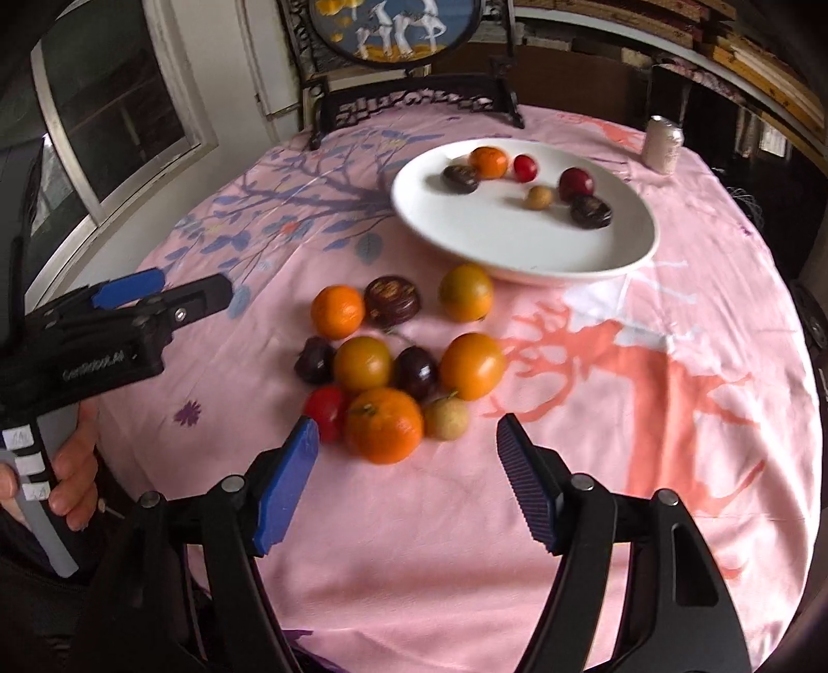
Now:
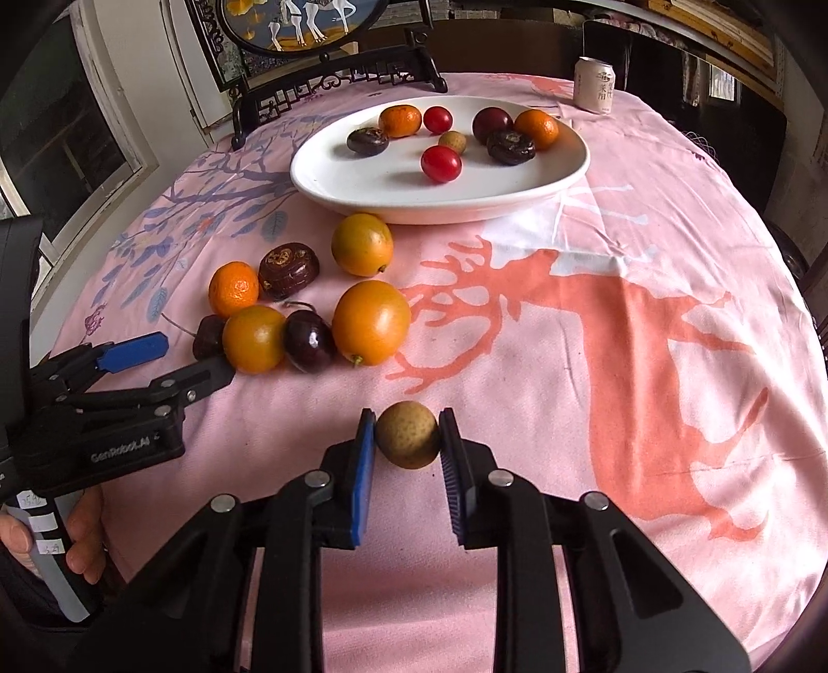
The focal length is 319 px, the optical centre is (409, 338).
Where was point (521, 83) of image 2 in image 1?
[592, 129]
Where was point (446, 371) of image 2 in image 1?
[529, 416]
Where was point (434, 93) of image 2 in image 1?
[514, 130]
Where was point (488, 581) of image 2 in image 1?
[543, 581]
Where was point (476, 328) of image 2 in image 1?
[554, 383]
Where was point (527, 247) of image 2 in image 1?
[598, 316]
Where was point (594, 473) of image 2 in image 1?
hidden
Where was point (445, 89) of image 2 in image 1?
[522, 126]
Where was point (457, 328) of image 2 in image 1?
[539, 381]
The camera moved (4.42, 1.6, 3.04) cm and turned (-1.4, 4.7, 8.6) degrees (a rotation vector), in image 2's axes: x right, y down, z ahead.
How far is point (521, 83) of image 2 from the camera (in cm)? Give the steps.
Match in image 1: (592, 129)
Lens distortion: too large to triangulate
Estimated depth ~ 43.6 cm
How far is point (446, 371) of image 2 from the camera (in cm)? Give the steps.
Match in image 1: (529, 416)
Lens distortion: too large to triangulate
Estimated depth ~ 15.0 cm
